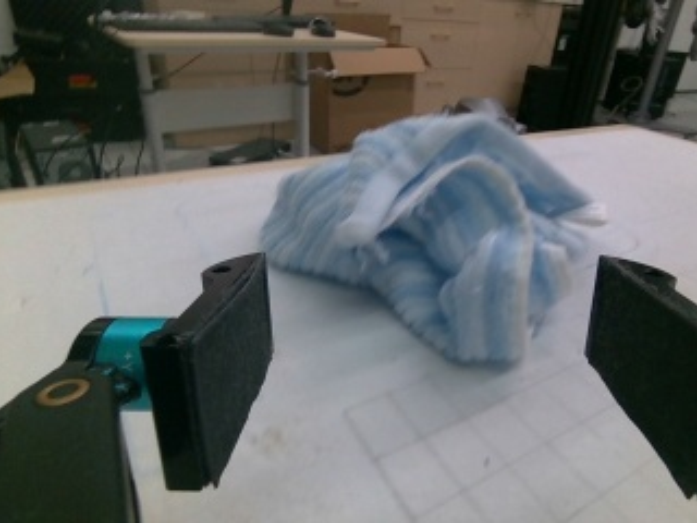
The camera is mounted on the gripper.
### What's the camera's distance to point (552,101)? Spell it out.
eight feet

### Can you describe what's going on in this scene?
A crumpled blue and white striped cloth lies on a white tabletop, with two black gripper fingers reaching in from the left and right. Part of a grid is drawn on the table surface. In the background there is another desk, an open cardboard box and some light wooden drawers.

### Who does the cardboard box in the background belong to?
I can't tell from the photo who owns the box.

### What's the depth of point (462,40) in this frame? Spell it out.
eight feet

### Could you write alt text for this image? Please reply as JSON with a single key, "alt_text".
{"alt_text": "A crumpled blue and white striped cloth on a white table, seen between two black gripper fingers, with a cluttered room behind."}

